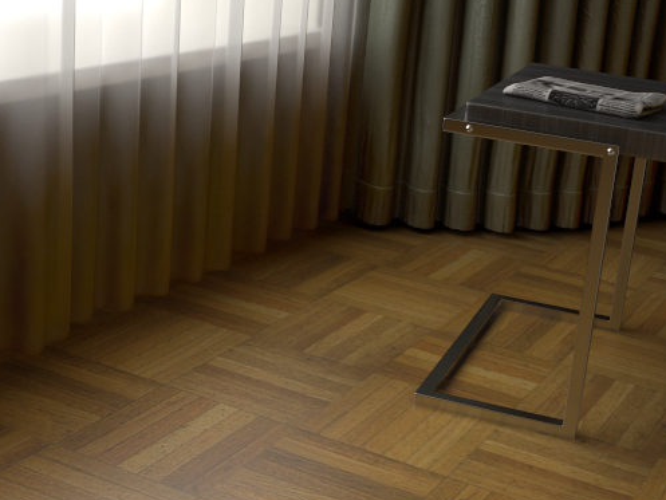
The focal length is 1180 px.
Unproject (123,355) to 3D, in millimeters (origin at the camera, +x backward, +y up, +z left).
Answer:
(-2102, -184, 362)

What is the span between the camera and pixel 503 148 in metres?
2.84

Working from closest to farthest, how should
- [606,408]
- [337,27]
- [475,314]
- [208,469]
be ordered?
[208,469] < [606,408] < [475,314] < [337,27]

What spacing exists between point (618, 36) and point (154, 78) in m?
1.28

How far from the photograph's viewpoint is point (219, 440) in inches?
72.1

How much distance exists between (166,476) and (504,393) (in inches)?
25.2

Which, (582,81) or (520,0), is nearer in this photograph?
(582,81)

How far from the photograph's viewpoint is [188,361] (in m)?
2.10

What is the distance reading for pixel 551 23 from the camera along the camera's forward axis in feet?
9.17

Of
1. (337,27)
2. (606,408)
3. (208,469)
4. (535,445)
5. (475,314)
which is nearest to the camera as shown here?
(208,469)

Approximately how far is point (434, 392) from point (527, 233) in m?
1.06

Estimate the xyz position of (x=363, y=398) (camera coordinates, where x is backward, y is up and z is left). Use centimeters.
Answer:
(-200, -25, -5)

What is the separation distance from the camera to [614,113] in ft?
6.01

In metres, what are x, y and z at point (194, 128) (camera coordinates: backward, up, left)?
(-2.26, 0.23, 0.26)

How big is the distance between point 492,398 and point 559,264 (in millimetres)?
798

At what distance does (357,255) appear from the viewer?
271 cm

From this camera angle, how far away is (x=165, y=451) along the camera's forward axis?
1.79m

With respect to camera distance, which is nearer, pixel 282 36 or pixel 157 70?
pixel 157 70

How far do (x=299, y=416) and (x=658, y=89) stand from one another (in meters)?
0.88

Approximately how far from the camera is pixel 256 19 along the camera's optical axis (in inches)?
94.4

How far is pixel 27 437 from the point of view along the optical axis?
1802 millimetres

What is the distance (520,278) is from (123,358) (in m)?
0.97

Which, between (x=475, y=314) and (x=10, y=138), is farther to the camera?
(x=475, y=314)
